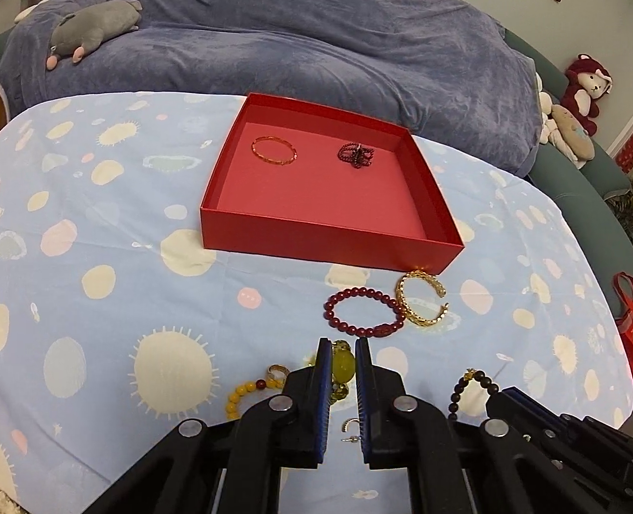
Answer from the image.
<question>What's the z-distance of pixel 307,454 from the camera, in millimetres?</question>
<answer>60</answer>
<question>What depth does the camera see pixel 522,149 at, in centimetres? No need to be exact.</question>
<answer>98</answer>
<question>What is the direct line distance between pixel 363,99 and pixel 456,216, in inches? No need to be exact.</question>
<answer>25</answer>
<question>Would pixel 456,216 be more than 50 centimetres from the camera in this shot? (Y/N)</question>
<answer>N.</answer>
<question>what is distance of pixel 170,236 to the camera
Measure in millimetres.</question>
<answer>249</answer>
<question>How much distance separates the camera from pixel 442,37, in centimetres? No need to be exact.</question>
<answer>99</answer>
